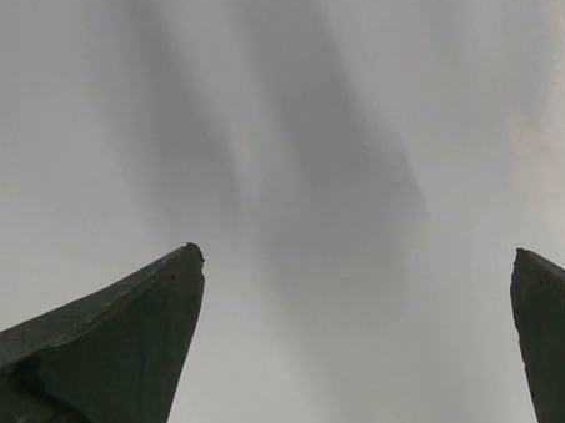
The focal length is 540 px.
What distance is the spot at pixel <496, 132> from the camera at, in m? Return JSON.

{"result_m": 0.184}

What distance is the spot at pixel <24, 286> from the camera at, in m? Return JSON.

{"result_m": 0.213}

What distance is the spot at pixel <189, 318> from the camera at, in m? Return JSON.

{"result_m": 0.144}

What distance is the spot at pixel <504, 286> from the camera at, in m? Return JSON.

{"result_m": 0.206}

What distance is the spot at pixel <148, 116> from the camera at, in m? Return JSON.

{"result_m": 0.189}

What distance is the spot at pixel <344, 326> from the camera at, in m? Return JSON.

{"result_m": 0.215}

